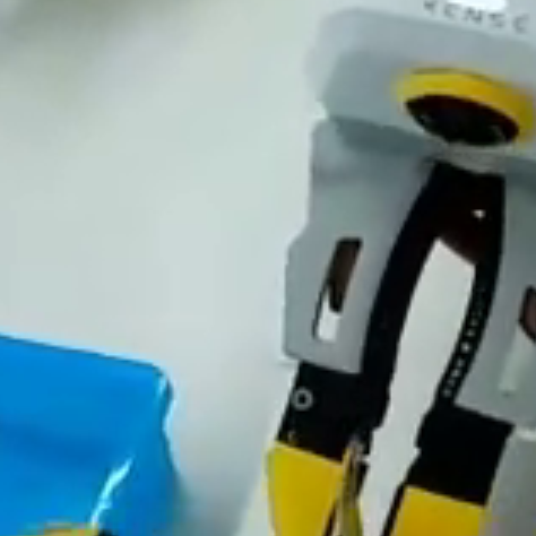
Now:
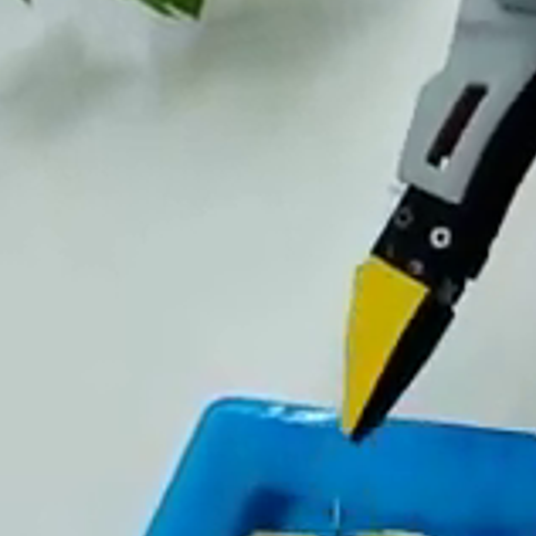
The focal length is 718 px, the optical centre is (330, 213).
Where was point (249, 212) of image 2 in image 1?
[19, 166]
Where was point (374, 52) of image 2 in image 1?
[182, 19]
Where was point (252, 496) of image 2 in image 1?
out of view
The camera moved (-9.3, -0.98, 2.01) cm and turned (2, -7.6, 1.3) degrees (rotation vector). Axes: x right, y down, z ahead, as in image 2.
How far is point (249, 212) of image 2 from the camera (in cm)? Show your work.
Match in image 1: (19, 166)
Lens distortion: too large to triangulate
Depth ≈ 44.0 cm
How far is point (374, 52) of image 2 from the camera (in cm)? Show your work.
Match in image 1: (182, 19)
Lens distortion: too large to triangulate
Depth ≈ 62.4 cm
